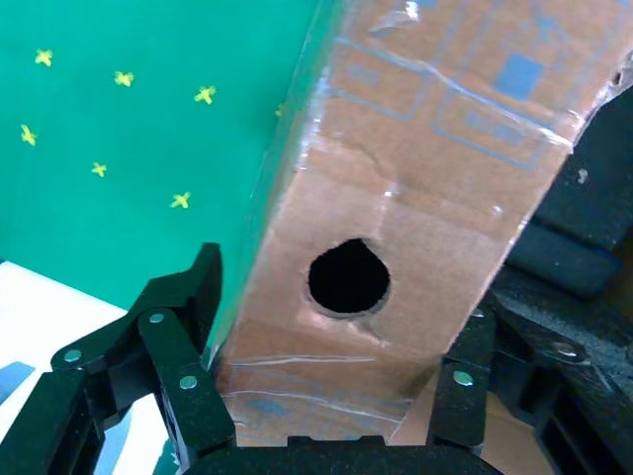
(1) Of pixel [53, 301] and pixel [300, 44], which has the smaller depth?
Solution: pixel [300, 44]
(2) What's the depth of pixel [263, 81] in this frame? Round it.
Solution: 12 inches
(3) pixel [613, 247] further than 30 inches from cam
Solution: no
